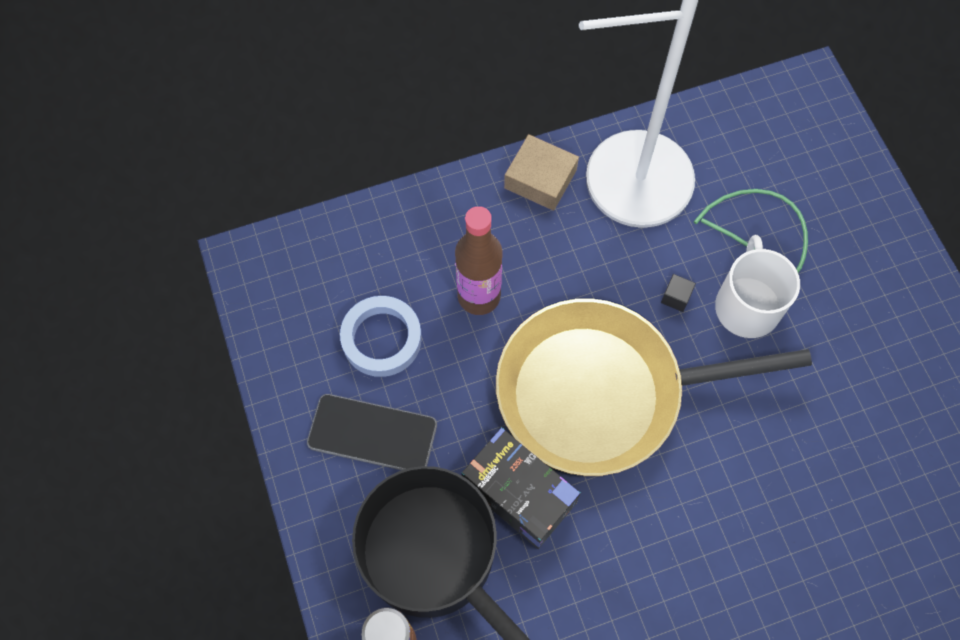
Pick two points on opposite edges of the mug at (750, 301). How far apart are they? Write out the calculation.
Real span ~ 12.1 cm
Edge pixels: (730, 331), (781, 255)
Span in pixels = sqrt((781 - 730)**2 + (331 - 255)**2) = 92 px
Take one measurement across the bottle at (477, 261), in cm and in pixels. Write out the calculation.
Real span ~ 5.8 cm
Edge pixels: (455, 261), (501, 261)
Span in pixels = 501 - 455 = 46 px
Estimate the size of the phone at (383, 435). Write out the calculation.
Real span ~ 16.0 cm
Edge pixels: (313, 420), (431, 446)
Span in pixels = sqrt((431 - 313)**2 + (446 - 420)**2) = 121 px
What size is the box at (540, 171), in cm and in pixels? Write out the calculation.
Real span ~ 8.4 cm
Edge pixels: (514, 159), (567, 184)
Span in pixels = sqrt((567 - 514)**2 + (184 - 159)**2) = 59 px
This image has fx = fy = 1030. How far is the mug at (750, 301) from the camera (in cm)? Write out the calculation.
Distance from the camera = focal length * real span / span in pixels = 1030 * 12.1 / 92 = 135.5 cm
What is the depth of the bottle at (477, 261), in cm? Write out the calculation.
Distance from the camera = focal length * real span / span in pixels = 1030 * 5.8 / 46 = 129.9 cm
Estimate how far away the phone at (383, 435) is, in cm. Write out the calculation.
Distance from the camera = focal length * real span / span in pixels = 1030 * 16.0 / 121 = 136.2 cm
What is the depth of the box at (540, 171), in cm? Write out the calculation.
Distance from the camera = focal length * real span / span in pixels = 1030 * 8.4 / 59 = 146.6 cm
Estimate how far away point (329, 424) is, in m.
1.352
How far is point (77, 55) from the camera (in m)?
2.697
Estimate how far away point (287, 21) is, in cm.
273.5
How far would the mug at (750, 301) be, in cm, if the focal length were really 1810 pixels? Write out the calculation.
Distance from the camera = focal length * real span / span in pixels = 1810 * 12.1 / 92 = 238.1 cm
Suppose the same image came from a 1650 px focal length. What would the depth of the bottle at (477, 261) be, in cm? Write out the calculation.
Distance from the camera = focal length * real span / span in pixels = 1650 * 5.8 / 46 = 208.0 cm
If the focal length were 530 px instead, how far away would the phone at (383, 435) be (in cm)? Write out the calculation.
Distance from the camera = focal length * real span / span in pixels = 530 * 16.0 / 121 = 70.1 cm
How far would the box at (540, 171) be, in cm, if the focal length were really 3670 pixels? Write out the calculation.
Distance from the camera = focal length * real span / span in pixels = 3670 * 8.4 / 59 = 522.5 cm
